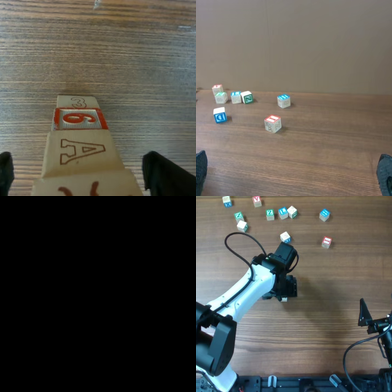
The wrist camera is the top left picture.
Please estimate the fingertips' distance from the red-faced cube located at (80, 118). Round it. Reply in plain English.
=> Right now, the red-faced cube located at (80, 118) is 2 centimetres from the gripper tips.
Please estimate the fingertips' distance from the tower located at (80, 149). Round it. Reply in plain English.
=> Right now, the tower located at (80, 149) is 3 centimetres from the gripper tips.
